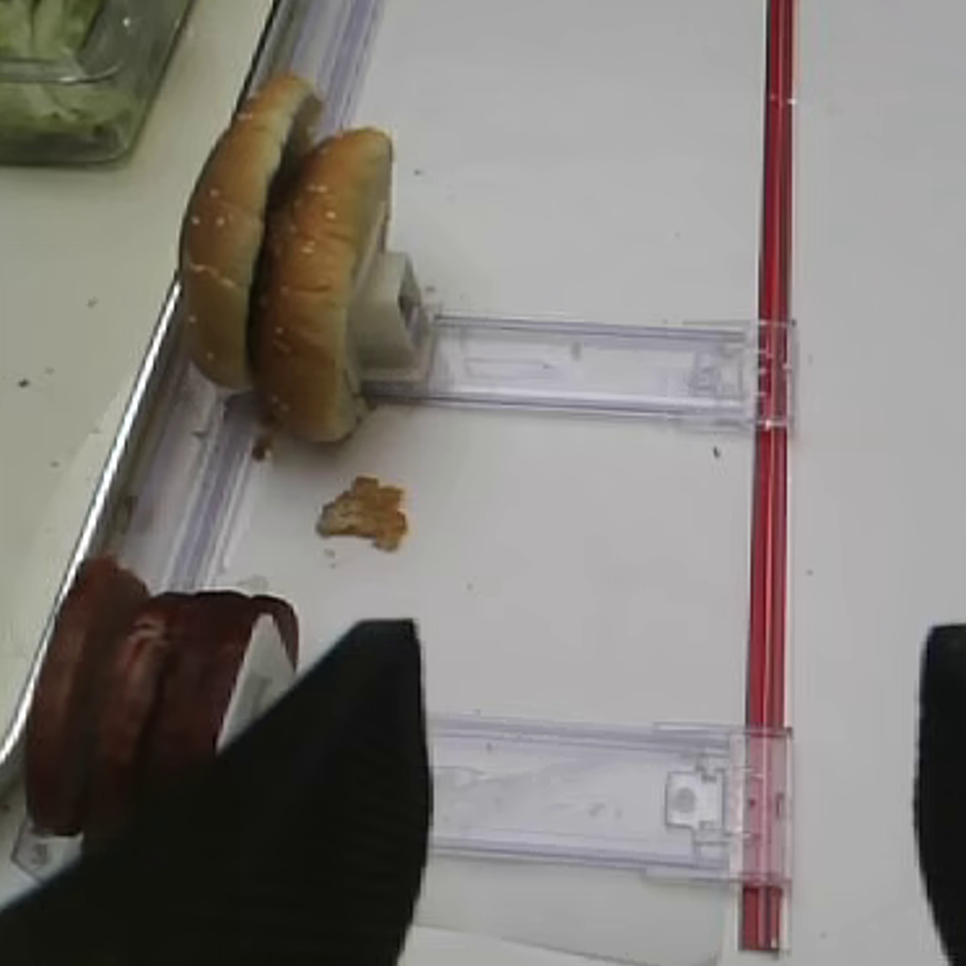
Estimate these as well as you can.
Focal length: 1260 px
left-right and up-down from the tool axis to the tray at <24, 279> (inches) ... 8 left and 2 down
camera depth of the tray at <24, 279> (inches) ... 16
